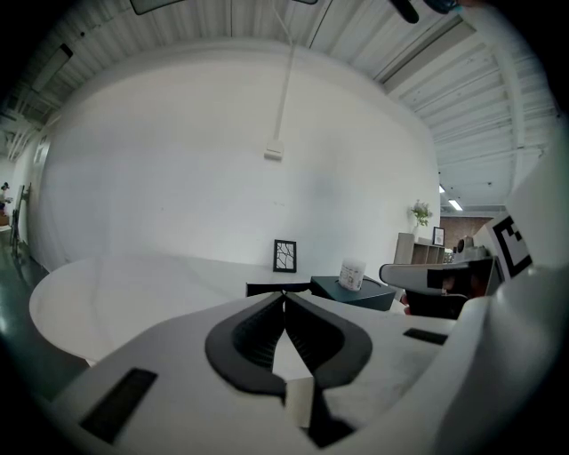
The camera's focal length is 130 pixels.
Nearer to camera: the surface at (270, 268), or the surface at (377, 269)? the surface at (270, 268)
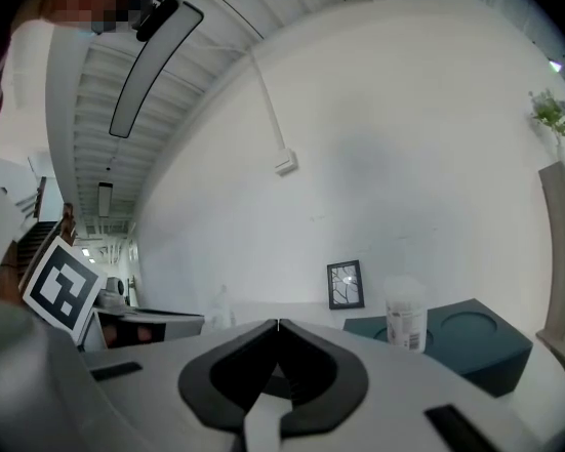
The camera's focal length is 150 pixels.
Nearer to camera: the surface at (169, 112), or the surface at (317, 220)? the surface at (317, 220)
